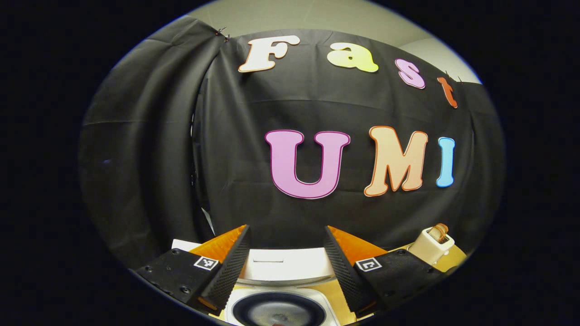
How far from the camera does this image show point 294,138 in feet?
1.728

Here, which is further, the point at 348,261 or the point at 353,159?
the point at 353,159

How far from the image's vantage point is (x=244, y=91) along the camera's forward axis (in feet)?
1.754

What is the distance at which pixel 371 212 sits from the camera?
0.530 meters

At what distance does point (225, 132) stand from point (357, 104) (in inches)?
21.70

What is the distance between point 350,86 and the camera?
0.484 m

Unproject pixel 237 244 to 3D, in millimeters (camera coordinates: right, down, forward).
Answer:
(-43, 76, 100)

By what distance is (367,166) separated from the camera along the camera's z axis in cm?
50.8

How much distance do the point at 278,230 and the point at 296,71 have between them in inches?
31.11

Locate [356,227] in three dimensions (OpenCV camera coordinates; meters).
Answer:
(0.309, 0.318, 0.548)

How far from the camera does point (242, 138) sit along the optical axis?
1.783ft

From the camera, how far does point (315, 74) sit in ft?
1.654

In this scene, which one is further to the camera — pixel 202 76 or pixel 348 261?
pixel 202 76

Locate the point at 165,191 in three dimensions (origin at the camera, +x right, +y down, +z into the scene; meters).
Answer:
(-0.459, 0.110, 0.386)

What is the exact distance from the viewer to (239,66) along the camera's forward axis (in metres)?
0.517

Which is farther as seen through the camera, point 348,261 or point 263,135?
point 263,135

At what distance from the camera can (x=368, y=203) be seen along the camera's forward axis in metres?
0.525

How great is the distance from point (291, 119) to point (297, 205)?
381mm

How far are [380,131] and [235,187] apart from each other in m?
0.633

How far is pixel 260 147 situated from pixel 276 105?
20.5 cm

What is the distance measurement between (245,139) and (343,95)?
443 mm
